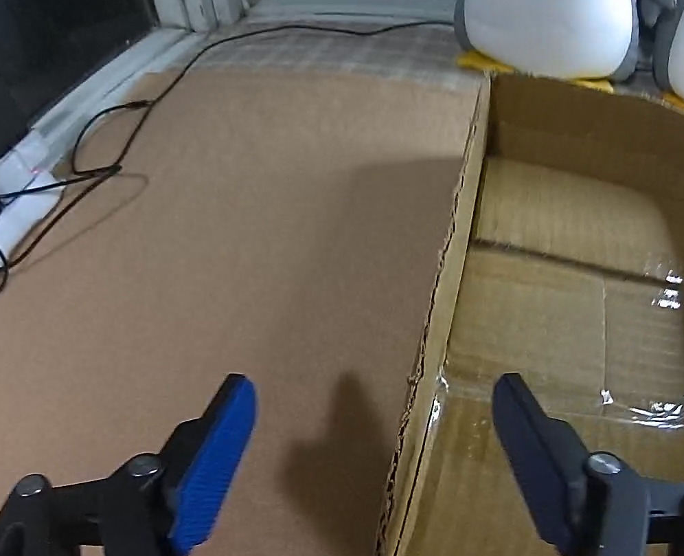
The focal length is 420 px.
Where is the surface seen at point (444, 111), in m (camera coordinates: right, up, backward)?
(0.078, 0.128, -0.301)

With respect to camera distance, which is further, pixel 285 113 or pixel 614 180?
pixel 285 113

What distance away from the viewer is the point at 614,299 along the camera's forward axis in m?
0.185

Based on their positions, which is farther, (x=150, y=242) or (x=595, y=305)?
(x=150, y=242)

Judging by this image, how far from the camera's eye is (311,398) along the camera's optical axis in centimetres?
18.3

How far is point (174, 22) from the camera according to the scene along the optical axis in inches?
18.28

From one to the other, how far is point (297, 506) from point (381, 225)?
155mm

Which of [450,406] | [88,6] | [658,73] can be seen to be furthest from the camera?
[88,6]

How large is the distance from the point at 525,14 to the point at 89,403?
0.416m

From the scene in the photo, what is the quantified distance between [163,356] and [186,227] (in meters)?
0.090

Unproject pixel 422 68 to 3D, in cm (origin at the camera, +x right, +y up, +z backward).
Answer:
(7.2, 19.5, -35.3)

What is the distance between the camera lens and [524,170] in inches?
9.68

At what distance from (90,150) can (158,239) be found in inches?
6.85

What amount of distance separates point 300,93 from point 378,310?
226 millimetres

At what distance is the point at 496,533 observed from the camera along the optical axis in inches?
5.24

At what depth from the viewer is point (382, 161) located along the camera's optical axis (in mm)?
271

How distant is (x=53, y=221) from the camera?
0.923 feet

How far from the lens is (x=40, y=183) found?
280 millimetres

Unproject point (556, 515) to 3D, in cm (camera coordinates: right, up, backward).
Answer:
(3.9, -4.5, -6.3)

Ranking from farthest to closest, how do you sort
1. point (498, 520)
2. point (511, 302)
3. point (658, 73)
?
1. point (658, 73)
2. point (511, 302)
3. point (498, 520)

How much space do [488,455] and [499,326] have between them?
62mm

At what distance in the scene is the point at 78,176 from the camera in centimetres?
31.5

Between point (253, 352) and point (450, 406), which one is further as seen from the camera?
point (253, 352)
